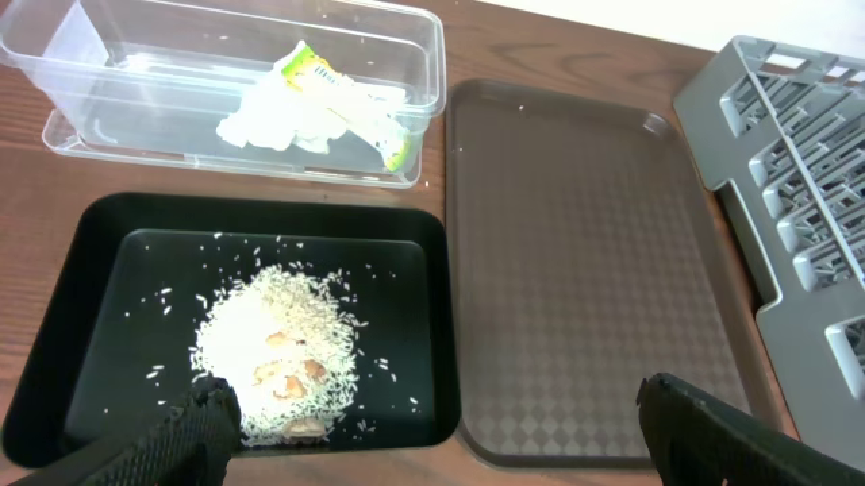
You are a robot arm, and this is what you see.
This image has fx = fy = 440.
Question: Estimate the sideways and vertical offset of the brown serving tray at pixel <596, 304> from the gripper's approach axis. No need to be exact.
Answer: 15 centimeters to the right, then 16 centimeters down

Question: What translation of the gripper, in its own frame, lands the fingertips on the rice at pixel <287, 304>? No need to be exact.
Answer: 12 centimeters to the left, then 12 centimeters down, then 22 centimeters forward

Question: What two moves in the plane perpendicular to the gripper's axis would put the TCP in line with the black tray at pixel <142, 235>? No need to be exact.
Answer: 24 centimeters to the left, then 8 centimeters down

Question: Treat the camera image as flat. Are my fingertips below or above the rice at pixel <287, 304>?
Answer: below

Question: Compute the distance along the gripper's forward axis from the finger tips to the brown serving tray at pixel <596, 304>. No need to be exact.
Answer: 27 centimeters

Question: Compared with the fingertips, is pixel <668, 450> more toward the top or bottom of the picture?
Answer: bottom

